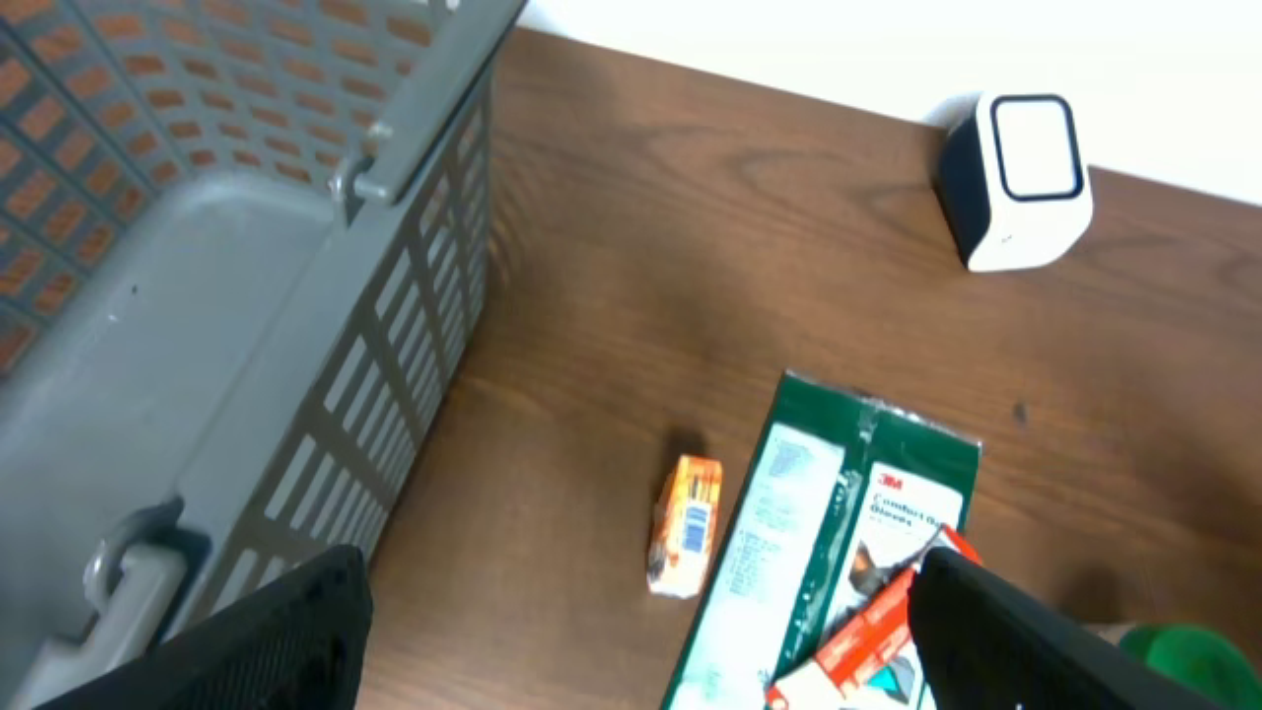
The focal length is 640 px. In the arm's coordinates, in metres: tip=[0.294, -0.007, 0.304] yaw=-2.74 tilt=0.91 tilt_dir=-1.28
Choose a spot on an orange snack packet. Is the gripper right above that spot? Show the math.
Orange snack packet: at (681, 545)
Spot straight below the gripper: (558, 639)
Gap right in the image ≈ 0.063 m
Gap up in the image ≈ 0.047 m
Image right, in the arm's axes = (cos(yaw), sin(yaw)) = (cos(-2.74), sin(-2.74)) = (-0.920, -0.391)
Image up, in the arm's axes = (-sin(yaw), cos(yaw)) = (0.391, -0.920)
Move = gap right · image right + gap up · image up = 0.063 · (-0.920, -0.391) + 0.047 · (0.391, -0.920) = (-0.040, -0.068) m
Goal = tip + move = (0.294, -0.007) + (-0.040, -0.068) = (0.254, -0.075) m
Distance to move = √((-0.040)² + (-0.068)²) = 0.079 m
Lined up (within 0.02 m)? 0.079 ≥ 0.02, so no
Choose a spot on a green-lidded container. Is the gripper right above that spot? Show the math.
Green-lidded container: at (1186, 651)
Spot straight below the gripper: (558, 639)
Gap right in the image ≈ 0.325 m
Gap up in the image ≈ -0.007 m
Image right, in the arm's axes = (cos(yaw), sin(yaw)) = (cos(-2.74), sin(-2.74)) = (-0.920, -0.391)
Image up, in the arm's axes = (-sin(yaw), cos(yaw)) = (0.391, -0.920)
Move = gap right · image right + gap up · image up = 0.325 · (-0.920, -0.391) + (-0.007) · (0.391, -0.920) = (-0.302, -0.121) m
Goal = tip + move = (0.294, -0.007) + (-0.302, -0.121) = (-0.008, -0.128) m
Distance to move = √((-0.302)² + (-0.121)²) = 0.325 m
Lined up (within 0.02 m)? 0.325 ≥ 0.02, so no
